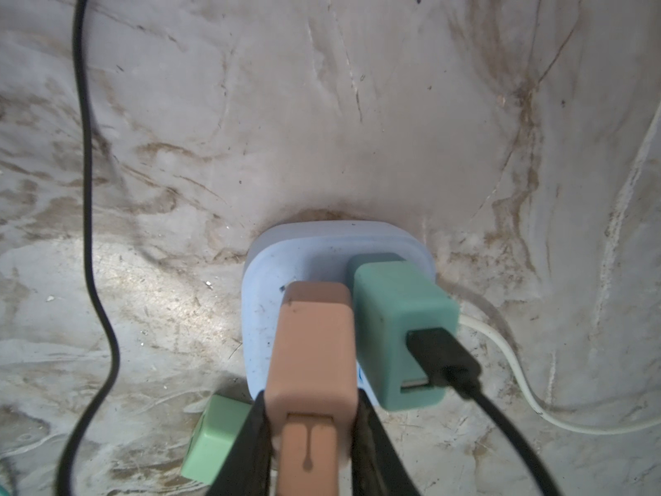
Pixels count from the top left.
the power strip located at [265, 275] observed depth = 12.1 cm
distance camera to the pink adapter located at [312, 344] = 8.2 cm
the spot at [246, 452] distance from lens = 6.0 cm
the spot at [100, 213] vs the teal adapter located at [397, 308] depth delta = 3.7 cm
